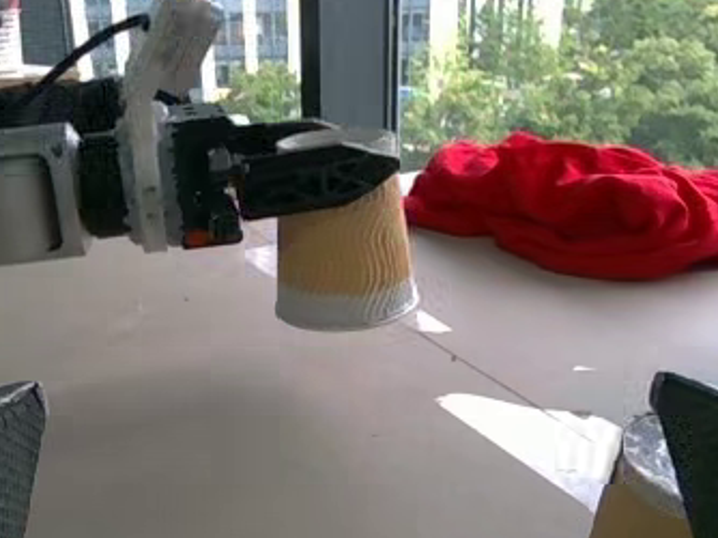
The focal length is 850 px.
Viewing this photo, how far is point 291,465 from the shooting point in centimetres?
35.3

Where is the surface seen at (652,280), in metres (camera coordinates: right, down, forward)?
(0.186, 0.008, 0.567)

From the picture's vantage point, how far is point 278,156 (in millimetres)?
356

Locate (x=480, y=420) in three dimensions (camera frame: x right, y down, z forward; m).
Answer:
(0.054, 0.068, 0.386)

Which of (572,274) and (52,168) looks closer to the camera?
(52,168)

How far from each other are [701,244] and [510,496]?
1.018 ft

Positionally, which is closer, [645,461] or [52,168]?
[645,461]

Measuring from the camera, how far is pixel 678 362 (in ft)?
1.458

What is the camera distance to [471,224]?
64.5cm

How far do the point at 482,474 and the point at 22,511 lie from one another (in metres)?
0.281

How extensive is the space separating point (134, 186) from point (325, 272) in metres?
0.095

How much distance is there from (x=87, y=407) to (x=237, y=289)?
18.6 centimetres

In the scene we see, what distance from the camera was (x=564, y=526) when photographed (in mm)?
316

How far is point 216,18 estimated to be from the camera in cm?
36.3

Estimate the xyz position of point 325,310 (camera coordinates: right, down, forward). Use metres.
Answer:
(-0.016, 0.020, 0.397)

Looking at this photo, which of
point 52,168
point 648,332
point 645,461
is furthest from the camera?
point 648,332

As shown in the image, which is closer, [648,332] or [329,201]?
[329,201]

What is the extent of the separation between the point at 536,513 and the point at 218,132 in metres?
0.197

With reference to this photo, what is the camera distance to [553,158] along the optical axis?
0.614 m

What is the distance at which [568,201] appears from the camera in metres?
0.580

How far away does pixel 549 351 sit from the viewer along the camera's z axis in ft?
1.494

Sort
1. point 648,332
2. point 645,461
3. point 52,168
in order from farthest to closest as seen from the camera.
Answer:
1. point 648,332
2. point 52,168
3. point 645,461

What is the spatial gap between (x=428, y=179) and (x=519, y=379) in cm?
26.9
